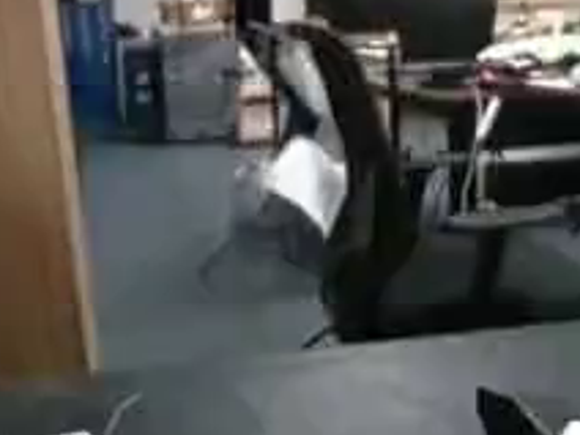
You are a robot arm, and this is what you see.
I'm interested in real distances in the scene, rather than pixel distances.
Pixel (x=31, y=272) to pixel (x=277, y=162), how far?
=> 2.59 m
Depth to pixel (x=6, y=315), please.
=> 1.21 m
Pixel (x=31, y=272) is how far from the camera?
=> 1.15 m
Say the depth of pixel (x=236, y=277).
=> 3.55 m
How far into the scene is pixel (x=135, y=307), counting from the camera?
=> 3.32 m
